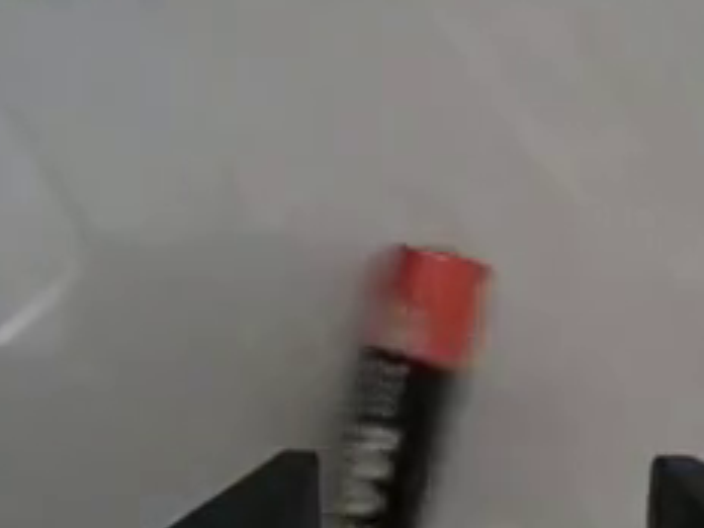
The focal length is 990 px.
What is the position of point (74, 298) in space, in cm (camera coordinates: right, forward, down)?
(-3.9, 14.1, 0.5)

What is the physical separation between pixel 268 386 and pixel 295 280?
16 millimetres

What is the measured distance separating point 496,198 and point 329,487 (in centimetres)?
4.9

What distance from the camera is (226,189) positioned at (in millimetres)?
144

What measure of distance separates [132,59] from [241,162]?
0.069ft

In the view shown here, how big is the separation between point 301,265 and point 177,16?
0.040 meters

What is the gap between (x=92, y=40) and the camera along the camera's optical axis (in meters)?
0.143

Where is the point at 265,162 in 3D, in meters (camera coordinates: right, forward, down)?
(-0.012, 0.145, -0.014)

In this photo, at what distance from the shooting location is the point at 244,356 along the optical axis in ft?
0.470

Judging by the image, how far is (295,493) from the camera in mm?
92

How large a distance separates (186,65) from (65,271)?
0.111 feet

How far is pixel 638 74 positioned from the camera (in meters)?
0.153

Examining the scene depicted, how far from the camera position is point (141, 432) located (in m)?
0.141

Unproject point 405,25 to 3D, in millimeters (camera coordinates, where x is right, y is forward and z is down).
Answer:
(8, 149, -35)

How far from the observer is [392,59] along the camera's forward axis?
14.8cm

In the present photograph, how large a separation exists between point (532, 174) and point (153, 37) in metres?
0.059

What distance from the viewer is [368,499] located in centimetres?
13.6

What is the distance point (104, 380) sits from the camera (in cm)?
14.0
